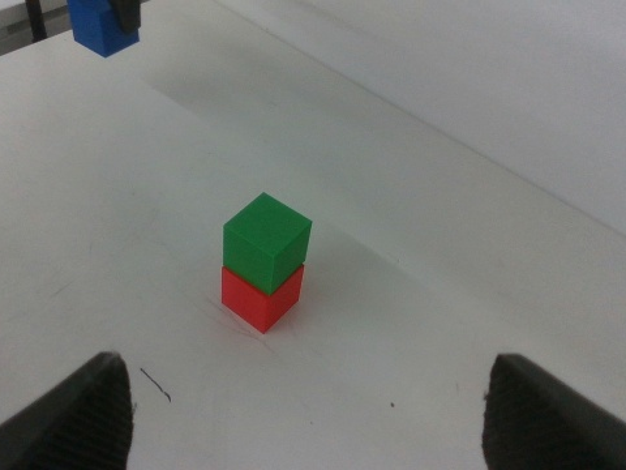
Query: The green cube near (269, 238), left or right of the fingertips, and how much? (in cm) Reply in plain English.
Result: For the fingers to line up with the green cube near (269, 238), the hand should shift 1.5 centimetres left.
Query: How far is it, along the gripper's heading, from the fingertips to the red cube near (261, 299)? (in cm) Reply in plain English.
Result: The approach-axis offset between the TCP and the red cube near (261, 299) is 33.3 centimetres.
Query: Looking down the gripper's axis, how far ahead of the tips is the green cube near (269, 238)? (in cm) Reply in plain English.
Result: The approach depth from the fingertips to the green cube near (269, 238) is about 31.8 centimetres.
